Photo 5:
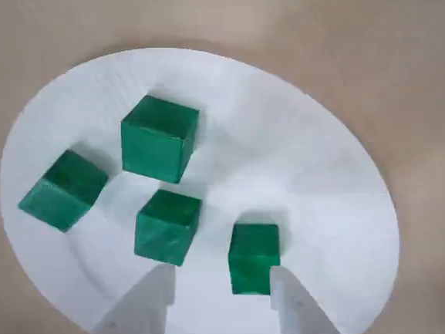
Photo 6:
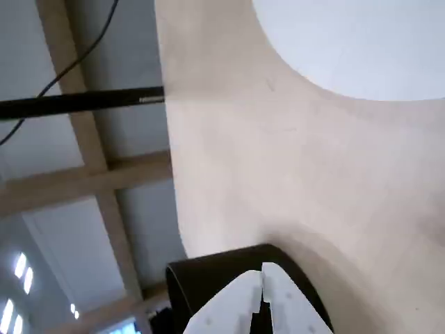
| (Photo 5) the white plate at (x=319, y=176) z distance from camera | 0.134 meters |
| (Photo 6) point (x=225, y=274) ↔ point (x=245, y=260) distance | 0.017 meters |
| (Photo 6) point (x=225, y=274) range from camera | 0.223 meters |
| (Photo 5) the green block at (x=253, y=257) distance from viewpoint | 0.135 meters |
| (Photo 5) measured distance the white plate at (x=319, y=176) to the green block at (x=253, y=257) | 0.034 meters |
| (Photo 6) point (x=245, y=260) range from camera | 0.233 meters |
